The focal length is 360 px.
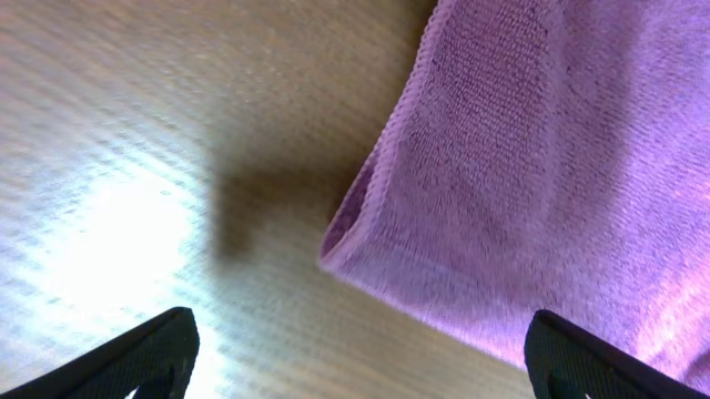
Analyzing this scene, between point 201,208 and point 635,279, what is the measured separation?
167 millimetres

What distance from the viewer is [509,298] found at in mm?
128

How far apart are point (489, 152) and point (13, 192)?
5.73 inches

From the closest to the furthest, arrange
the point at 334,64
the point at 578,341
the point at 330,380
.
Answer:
the point at 578,341, the point at 334,64, the point at 330,380

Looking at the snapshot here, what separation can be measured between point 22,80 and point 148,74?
3.2cm

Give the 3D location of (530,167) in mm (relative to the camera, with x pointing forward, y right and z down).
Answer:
(126, 60, -11)

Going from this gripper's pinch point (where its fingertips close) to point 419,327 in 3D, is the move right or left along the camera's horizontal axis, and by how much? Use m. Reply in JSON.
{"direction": "right", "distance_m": 0.025}

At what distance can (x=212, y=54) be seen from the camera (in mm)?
106

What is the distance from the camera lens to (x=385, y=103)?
0.388 ft

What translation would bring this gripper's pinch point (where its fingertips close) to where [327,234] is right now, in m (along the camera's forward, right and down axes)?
(0.027, -0.009, -0.022)

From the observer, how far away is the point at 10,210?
0.104 meters

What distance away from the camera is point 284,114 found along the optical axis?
11.3 cm

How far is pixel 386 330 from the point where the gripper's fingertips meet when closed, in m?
0.045

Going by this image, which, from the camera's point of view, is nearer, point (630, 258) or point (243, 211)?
point (243, 211)

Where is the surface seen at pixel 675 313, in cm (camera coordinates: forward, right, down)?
(15.1, 13.4, 4.8)

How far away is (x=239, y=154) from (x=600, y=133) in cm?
12.6

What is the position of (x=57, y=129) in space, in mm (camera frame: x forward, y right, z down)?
(102, -86, -20)

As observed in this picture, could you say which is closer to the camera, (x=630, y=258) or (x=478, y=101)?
(x=478, y=101)

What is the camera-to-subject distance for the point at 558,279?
13.6 centimetres

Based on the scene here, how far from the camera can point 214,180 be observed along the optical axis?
113 millimetres

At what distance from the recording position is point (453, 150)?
0.116m

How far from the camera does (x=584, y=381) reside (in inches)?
2.87

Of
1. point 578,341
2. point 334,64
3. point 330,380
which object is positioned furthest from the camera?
point 330,380

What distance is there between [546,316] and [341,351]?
2.96 inches

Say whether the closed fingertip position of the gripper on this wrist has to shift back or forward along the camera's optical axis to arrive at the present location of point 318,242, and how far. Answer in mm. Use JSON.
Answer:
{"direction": "forward", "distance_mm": 28}

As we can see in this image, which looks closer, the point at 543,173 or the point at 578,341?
the point at 578,341

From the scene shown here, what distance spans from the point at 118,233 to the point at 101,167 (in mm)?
21
